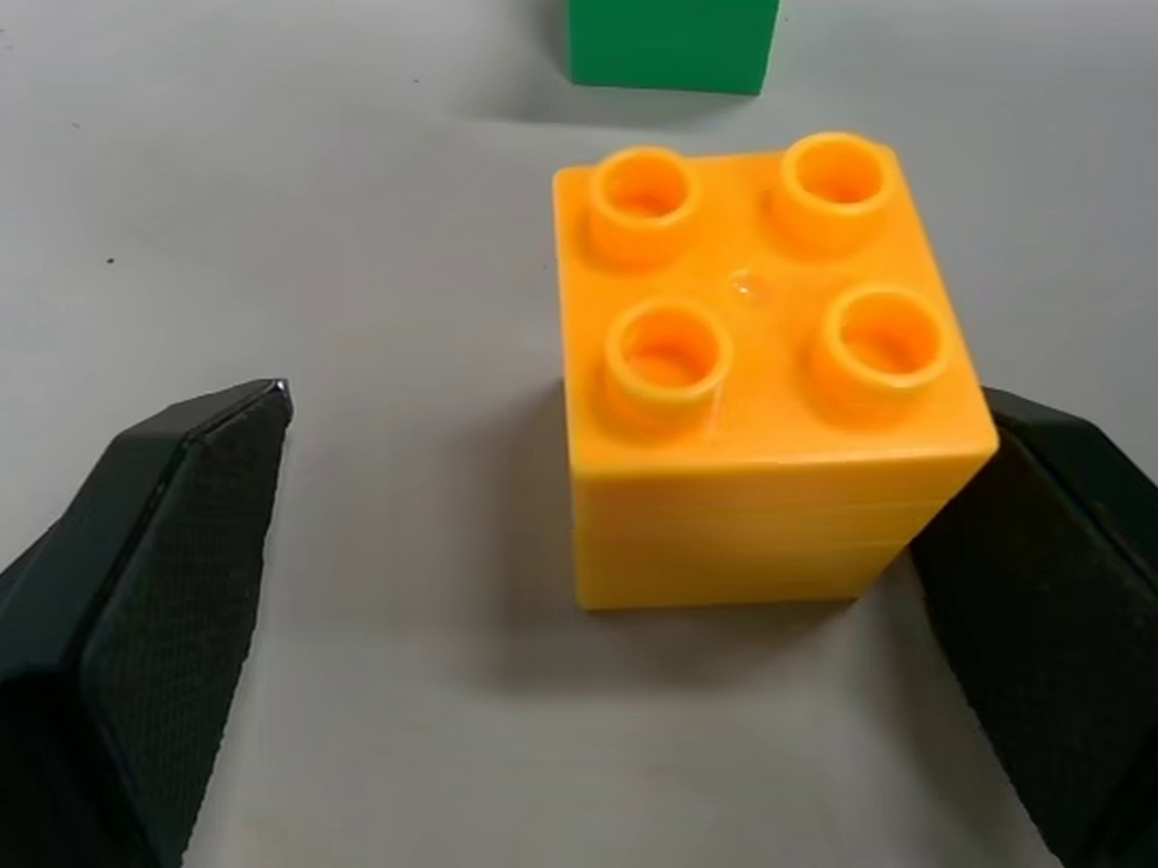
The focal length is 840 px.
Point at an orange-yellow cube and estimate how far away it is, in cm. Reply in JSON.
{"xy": [780, 413], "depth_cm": 6.7}
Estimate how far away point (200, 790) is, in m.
0.074
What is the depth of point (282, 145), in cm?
13.3
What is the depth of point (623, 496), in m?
0.069
